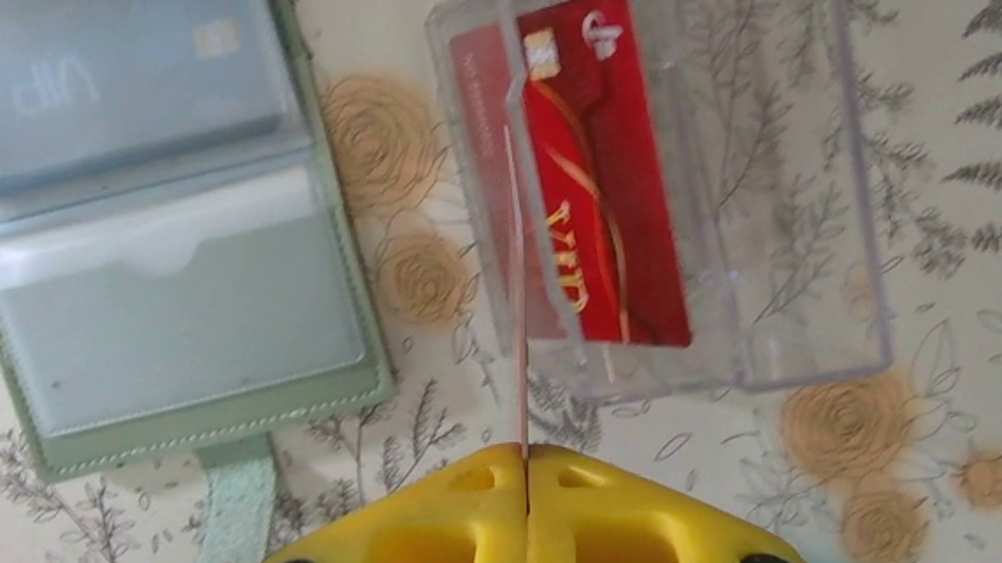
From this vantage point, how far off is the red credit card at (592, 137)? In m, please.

0.163

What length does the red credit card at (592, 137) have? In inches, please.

3.3

